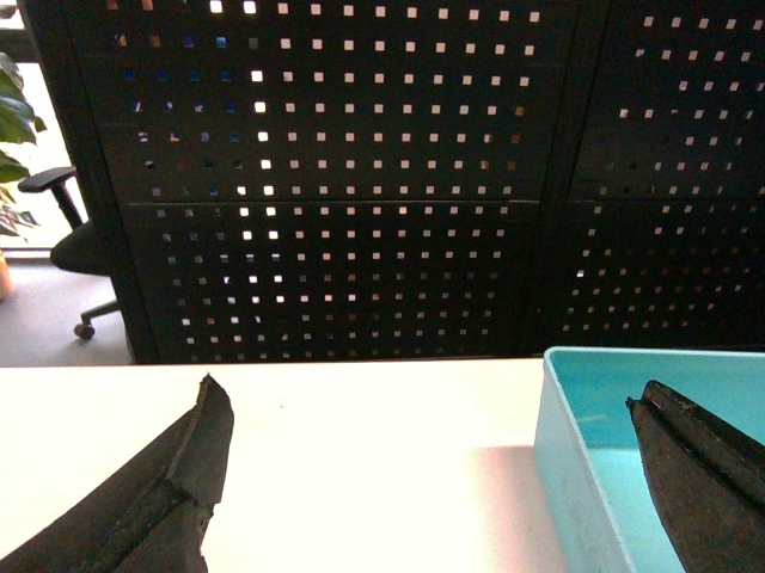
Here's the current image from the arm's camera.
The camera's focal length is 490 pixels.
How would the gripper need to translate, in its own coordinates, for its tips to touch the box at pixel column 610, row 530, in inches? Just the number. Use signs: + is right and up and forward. +4, -6, +3
